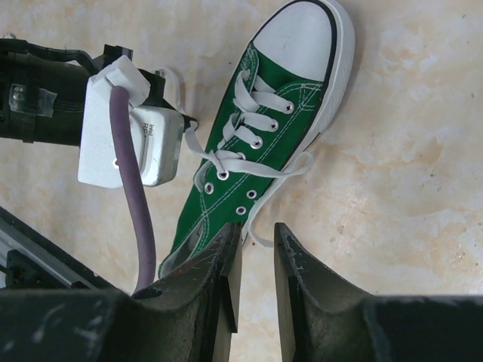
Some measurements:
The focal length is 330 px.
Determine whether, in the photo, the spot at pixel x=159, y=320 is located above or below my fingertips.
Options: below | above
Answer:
below
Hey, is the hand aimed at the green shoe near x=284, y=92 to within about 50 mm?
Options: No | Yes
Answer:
Yes
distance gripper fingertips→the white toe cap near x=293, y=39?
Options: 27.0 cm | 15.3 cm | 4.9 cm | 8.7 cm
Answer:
15.3 cm
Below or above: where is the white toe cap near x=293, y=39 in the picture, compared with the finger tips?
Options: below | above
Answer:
above
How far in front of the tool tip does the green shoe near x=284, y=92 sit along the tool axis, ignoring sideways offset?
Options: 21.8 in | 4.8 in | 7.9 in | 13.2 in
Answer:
4.8 in
